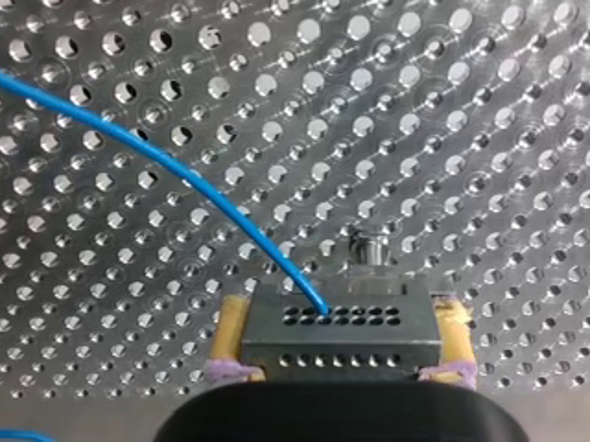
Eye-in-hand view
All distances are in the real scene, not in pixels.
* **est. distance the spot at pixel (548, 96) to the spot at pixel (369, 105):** 7 centimeters
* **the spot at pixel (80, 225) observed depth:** 28 centimeters
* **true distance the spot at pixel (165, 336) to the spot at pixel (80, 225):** 7 centimeters
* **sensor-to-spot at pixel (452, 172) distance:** 24 centimeters
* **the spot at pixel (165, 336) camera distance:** 31 centimeters
